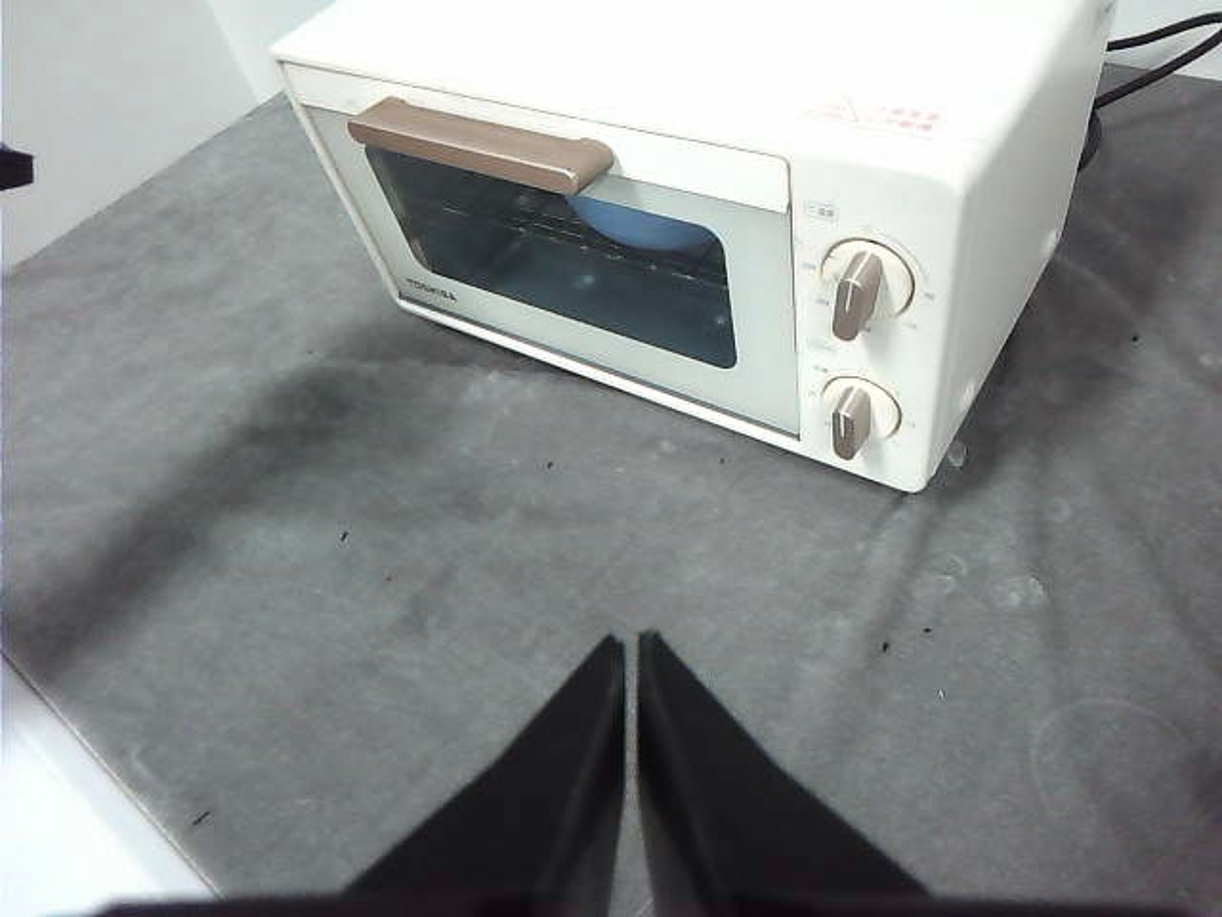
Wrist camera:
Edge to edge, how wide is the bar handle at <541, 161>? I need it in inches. 1.0 in
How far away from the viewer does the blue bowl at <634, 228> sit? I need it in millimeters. 399 mm
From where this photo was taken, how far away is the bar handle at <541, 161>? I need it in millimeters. 361 mm
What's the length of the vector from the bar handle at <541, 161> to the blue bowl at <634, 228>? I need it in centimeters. 5.7 cm
